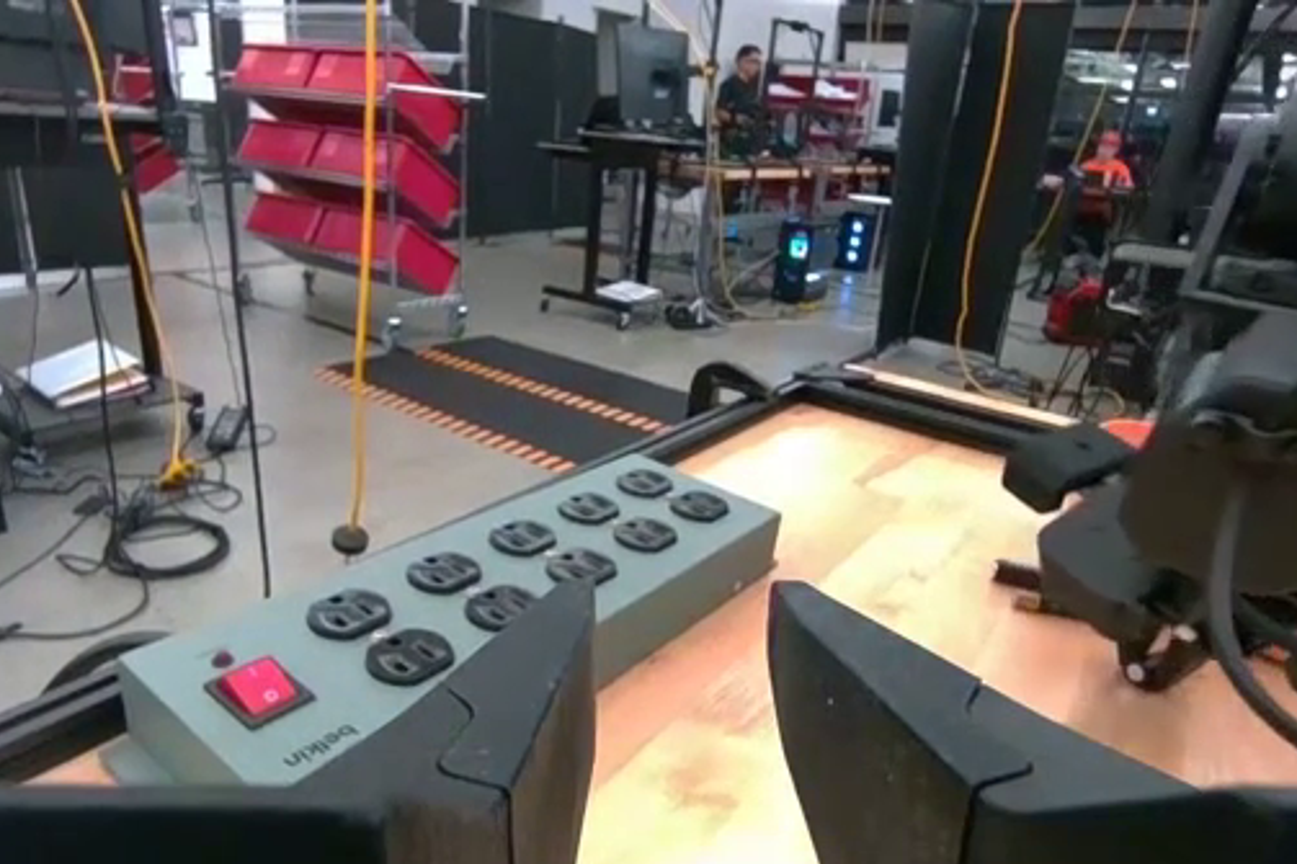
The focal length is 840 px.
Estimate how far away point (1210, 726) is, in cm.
39.0
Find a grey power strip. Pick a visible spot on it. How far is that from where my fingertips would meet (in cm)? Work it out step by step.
Where the fingertips would meet: pixel (698, 619), depth: about 11.0 cm
Grey power strip: pixel (261, 692), depth: about 29.3 cm
Ahead = object depth - fingertip depth = 29.3 - 11.0 = 18.3 cm
Right of the fingertips: about -13.6 cm
Down from the fingertips: about 5.8 cm
Straight-line distance = sqrt(ahead^2 + right^2 + down^2) = sqrt(18.3^2 + (-13.6)^2 + 5.8^2) = 23.5 cm
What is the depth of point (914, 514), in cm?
58.7
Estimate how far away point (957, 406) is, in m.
0.78
